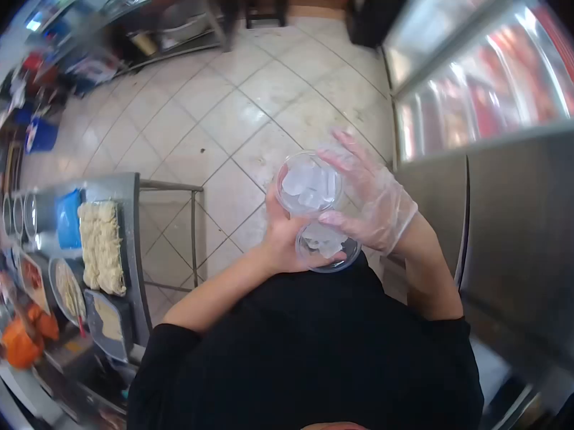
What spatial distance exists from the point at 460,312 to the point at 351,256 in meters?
0.247

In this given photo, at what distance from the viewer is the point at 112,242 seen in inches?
25.75

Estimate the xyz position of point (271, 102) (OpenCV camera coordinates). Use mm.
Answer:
(-107, -828, 1466)

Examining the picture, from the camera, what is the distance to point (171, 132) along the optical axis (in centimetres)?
150.3

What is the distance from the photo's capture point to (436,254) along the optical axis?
0.246 m

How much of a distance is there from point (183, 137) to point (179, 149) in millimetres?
96

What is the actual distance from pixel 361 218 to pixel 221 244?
57.27 inches

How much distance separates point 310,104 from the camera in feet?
4.788

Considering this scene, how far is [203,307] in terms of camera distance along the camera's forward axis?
343 mm

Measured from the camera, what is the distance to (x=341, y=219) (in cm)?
26.4

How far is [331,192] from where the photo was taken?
0.287 m

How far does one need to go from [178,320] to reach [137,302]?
60.8 centimetres

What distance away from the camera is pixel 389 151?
1.442 meters

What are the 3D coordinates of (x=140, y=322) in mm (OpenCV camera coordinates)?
(-634, 461, 715)

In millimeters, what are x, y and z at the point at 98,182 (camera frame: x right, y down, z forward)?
(-1899, -355, 1598)

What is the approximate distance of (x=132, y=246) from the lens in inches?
28.28
